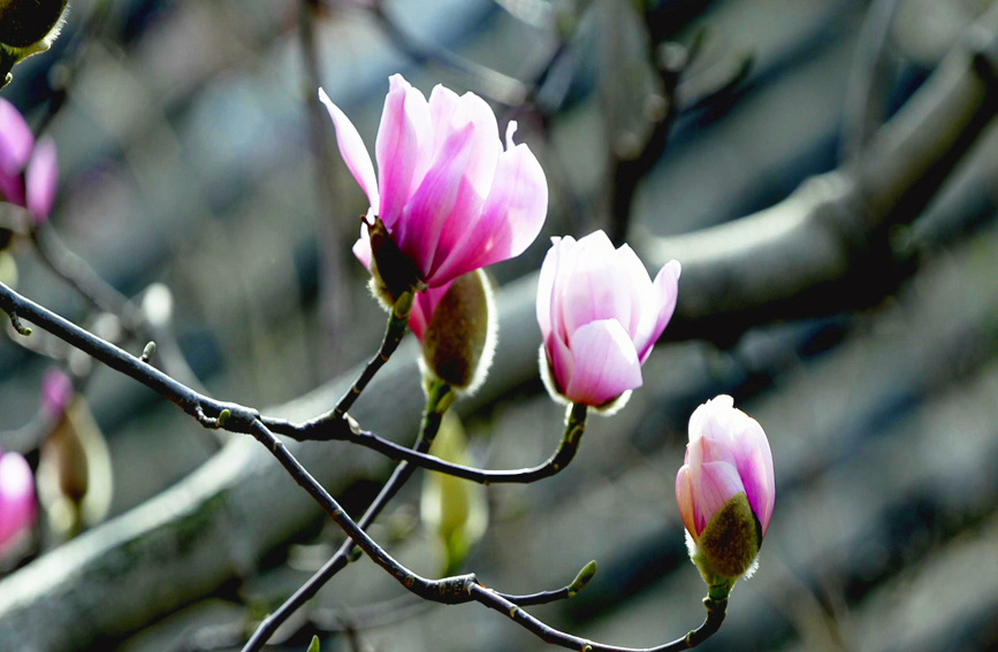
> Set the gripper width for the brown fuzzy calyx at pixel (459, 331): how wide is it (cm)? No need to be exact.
2 cm.
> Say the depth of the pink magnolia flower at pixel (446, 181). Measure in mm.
490 mm.
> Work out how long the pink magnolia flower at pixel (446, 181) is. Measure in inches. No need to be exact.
3 in.
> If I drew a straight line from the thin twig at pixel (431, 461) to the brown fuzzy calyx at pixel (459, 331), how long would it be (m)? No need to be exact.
0.07 m.
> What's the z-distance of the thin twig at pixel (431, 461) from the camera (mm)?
498 mm.
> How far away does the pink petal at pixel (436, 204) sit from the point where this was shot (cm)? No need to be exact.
49 cm.
